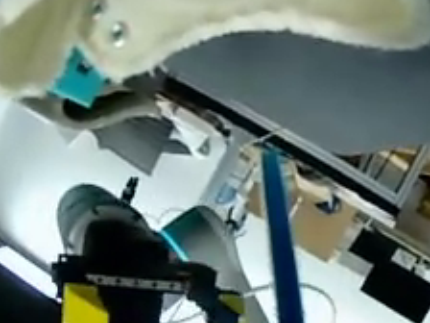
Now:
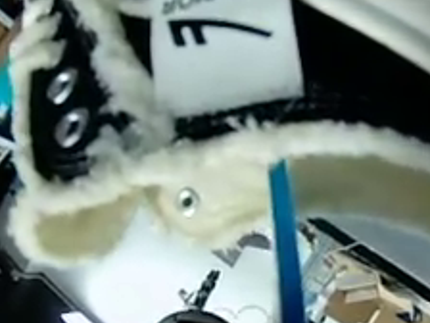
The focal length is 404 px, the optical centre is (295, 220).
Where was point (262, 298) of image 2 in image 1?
[182, 202]
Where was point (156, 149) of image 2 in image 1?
out of view
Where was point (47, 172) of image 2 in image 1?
out of view
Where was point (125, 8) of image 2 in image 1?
out of view
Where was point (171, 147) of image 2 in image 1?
out of view
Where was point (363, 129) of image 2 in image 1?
out of view
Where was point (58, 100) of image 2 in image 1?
out of view
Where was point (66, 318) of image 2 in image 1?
out of view
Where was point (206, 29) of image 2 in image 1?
out of view
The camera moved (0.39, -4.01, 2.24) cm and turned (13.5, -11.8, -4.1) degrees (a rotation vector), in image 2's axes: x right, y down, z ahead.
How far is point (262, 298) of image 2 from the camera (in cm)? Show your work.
Same point in image 1: (182, 202)
Lens distortion: small
Without the rotation = (182, 202) rotated by (-13.5, 11.8, 4.1) degrees = (265, 292)
Disparity in y = 292 - 298 = -6 px, too small to triangulate
Estimated depth ≈ 334.0 cm
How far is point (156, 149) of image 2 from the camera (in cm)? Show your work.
Same point in image 1: out of view, so can't triangulate
Estimated depth ≈ 8.0 cm
